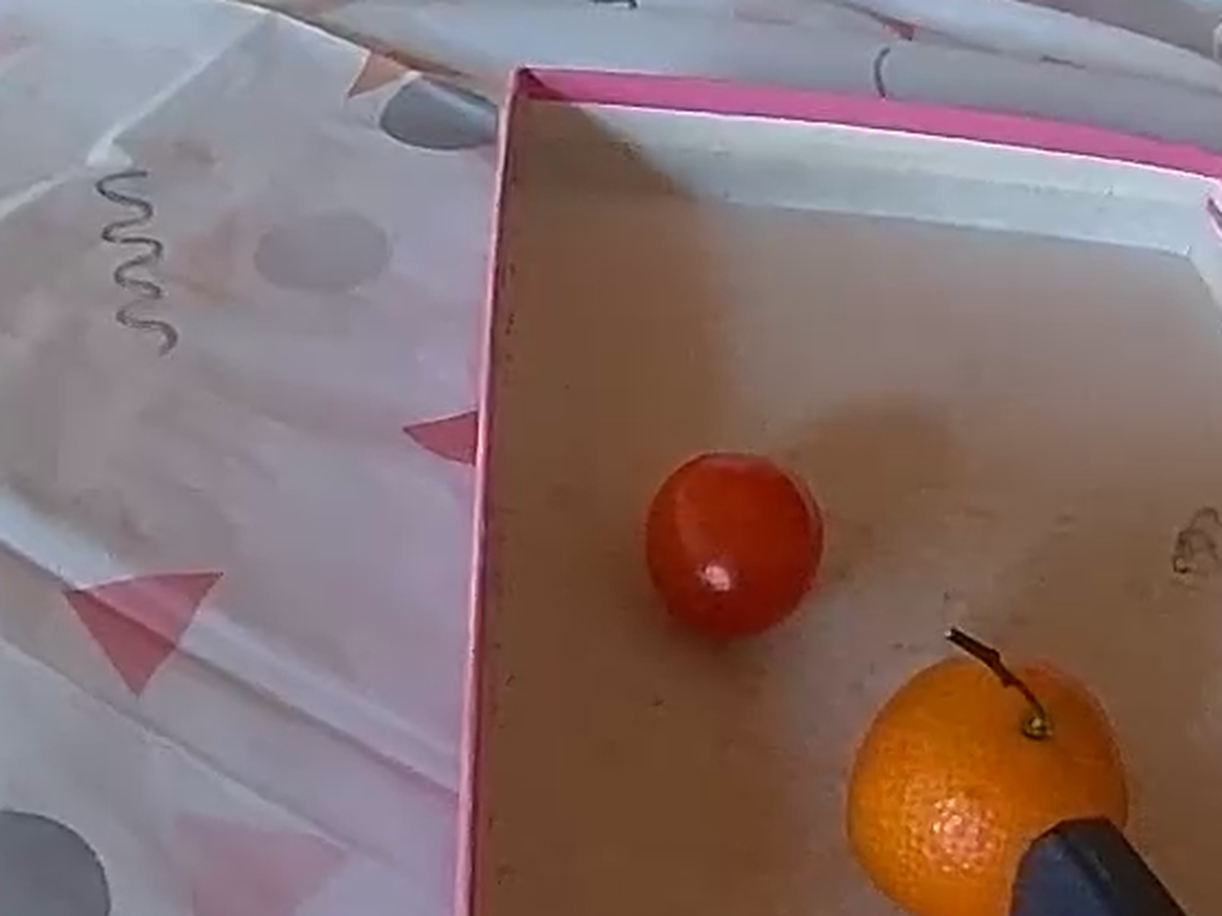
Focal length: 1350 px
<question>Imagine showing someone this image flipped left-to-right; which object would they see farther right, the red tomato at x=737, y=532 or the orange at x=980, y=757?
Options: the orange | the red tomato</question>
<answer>the red tomato</answer>
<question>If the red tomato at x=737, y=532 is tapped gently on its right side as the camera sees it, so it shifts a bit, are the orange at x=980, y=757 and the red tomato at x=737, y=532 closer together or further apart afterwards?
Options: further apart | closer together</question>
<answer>further apart</answer>
